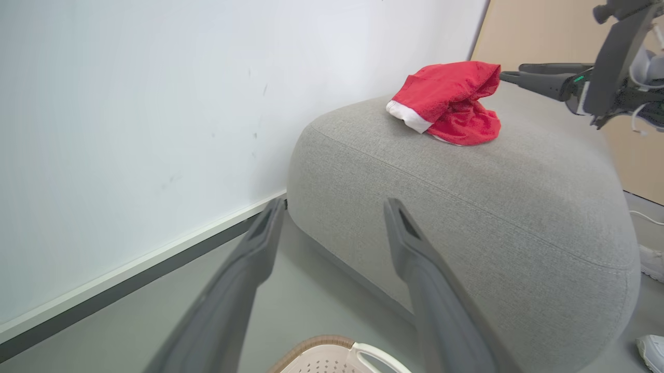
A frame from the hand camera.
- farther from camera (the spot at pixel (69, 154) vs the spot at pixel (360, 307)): the spot at pixel (360, 307)
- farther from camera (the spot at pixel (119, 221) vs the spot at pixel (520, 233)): the spot at pixel (119, 221)
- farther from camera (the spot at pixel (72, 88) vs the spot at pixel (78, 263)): the spot at pixel (78, 263)
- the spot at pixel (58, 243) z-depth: 36.0 cm
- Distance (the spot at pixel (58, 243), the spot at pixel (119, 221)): 8.4 cm
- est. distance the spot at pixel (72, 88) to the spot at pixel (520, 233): 59.7 cm
